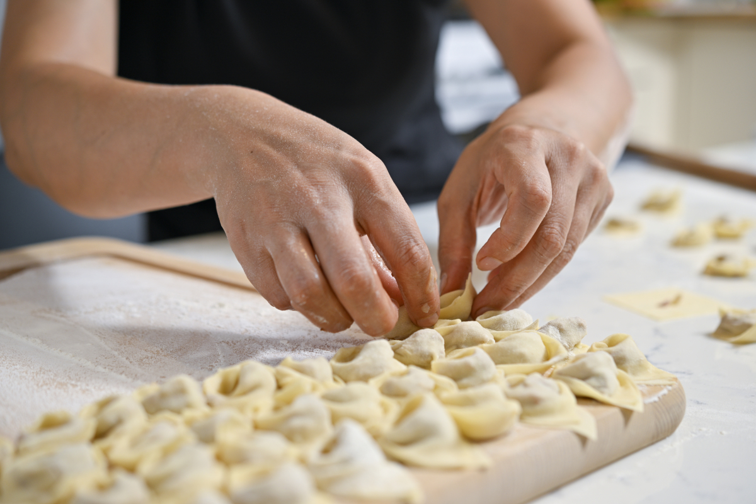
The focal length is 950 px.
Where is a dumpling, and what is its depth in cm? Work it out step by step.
Location: (430, 438)
Edges: (396, 423), (490, 465)
Apparent span = √((490 − 396)² + (465 − 423)²) = 103 px
True span ≈ 4.5 cm
Distance from the camera = focal length × true span / apparent span = 950 × 4.5 / 103 = 41.5 cm
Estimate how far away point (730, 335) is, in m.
0.577
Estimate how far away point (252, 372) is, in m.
0.462
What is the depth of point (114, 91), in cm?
60.1
